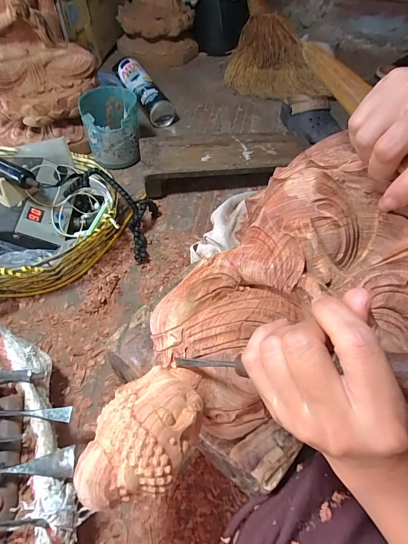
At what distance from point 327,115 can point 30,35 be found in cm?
59.7

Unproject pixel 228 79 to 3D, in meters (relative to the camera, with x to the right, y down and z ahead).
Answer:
(0.067, -0.530, 0.832)

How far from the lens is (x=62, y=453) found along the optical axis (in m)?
0.301

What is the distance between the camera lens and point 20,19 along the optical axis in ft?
1.567

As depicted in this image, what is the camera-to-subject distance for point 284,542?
251mm

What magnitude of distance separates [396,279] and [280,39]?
859 millimetres

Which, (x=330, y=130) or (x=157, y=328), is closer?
(x=157, y=328)

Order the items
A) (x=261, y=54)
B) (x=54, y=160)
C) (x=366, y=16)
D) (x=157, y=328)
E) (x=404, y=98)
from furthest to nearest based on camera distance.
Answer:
(x=366, y=16) → (x=261, y=54) → (x=54, y=160) → (x=157, y=328) → (x=404, y=98)

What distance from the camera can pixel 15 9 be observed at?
18.14 inches

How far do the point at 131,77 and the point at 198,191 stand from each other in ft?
1.212

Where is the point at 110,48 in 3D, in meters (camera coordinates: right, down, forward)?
(-0.269, -0.647, 0.845)

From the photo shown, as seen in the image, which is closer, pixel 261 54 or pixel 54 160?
pixel 54 160

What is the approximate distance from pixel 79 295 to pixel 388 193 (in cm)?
40.7

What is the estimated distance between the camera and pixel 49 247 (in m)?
0.444

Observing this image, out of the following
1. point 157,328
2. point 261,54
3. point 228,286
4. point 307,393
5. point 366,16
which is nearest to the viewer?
point 307,393

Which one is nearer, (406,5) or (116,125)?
(116,125)

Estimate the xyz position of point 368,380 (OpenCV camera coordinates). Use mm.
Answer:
(72, 47, 149)

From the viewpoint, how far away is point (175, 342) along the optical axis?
0.886ft

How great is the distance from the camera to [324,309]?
17.0 cm

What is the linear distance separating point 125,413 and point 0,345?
21.1 centimetres

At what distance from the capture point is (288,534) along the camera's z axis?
25.2cm

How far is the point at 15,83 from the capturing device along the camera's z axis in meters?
0.519

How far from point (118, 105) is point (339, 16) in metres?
0.850
